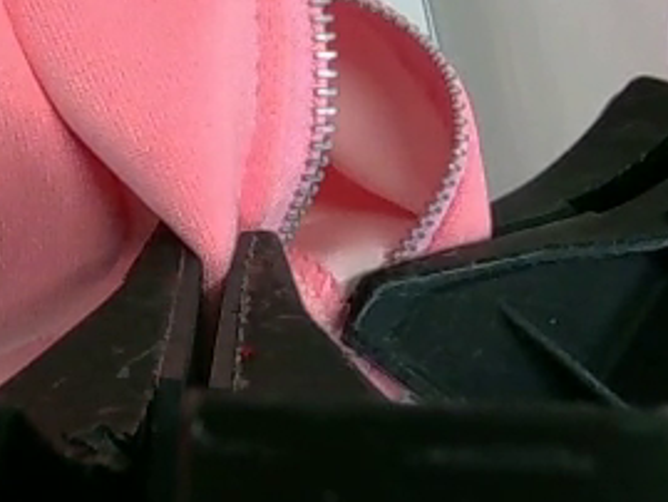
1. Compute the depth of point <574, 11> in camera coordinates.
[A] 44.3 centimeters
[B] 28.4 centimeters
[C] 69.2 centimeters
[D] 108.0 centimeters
C
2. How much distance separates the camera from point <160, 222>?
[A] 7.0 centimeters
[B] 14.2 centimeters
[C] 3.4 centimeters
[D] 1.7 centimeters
B
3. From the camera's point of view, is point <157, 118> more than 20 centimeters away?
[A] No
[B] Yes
A
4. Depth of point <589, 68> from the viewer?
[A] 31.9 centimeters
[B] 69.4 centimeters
B
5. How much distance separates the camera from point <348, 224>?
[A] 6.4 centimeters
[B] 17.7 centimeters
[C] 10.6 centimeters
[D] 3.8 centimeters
B
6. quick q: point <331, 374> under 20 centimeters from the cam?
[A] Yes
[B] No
A
